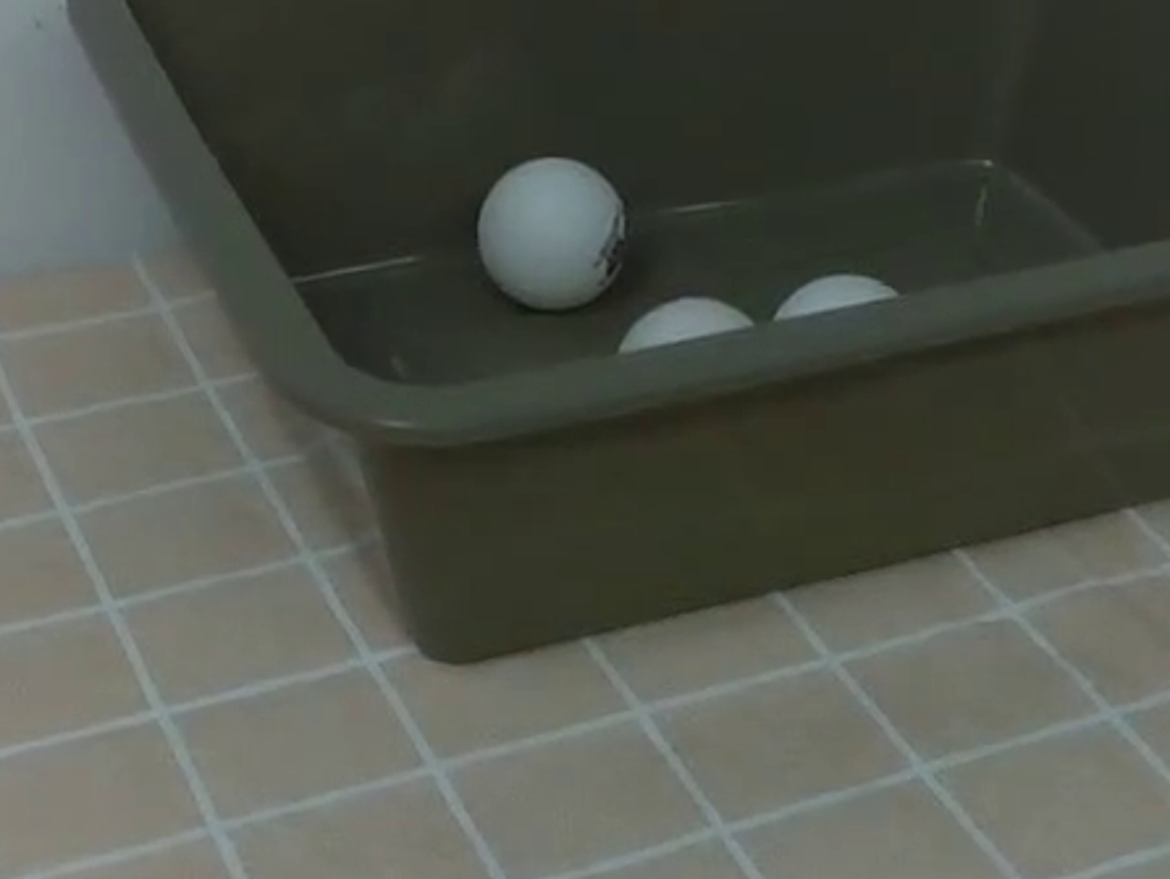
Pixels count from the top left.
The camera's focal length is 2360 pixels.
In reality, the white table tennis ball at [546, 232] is 1.5 inches wide.
